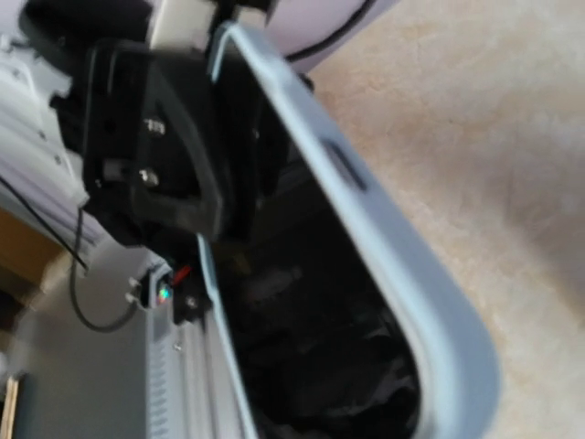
lens-to-spot at pixel (x=130, y=288) distance (m): 0.57
additional distance the spot at pixel (x=483, y=219) beyond the spot at pixel (x=106, y=141) (m): 0.13
the spot at pixel (x=501, y=353) distance from viewpoint (m): 0.26
true distance the spot at pixel (x=106, y=141) to the spot at pixel (x=130, y=288) (m): 0.41
the spot at pixel (x=421, y=190) → the spot at pixel (x=483, y=219) length (m): 0.07
measured depth of the spot at pixel (x=430, y=176) (m): 0.38
